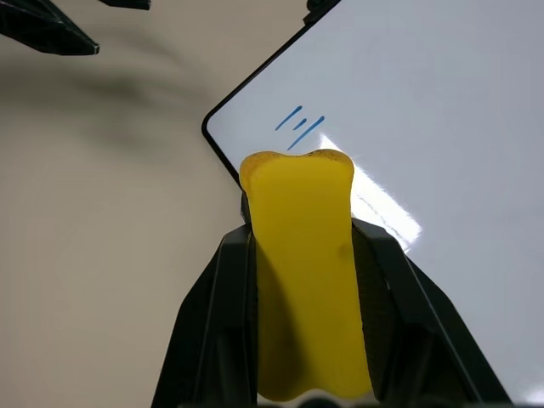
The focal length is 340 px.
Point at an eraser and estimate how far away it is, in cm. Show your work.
Position in the image: (303, 272)
Edges: (295, 155), (314, 388)
Span in the image = √((314 − 295)² + (388 − 155)²) = 234 px
Real span ≈ 5.9 cm
Depth = focal length × real span ÷ span in the image = 340 × 5.9 ÷ 234 = 8.6 cm
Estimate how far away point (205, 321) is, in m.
0.064
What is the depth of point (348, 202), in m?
0.092
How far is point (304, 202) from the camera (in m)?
0.090
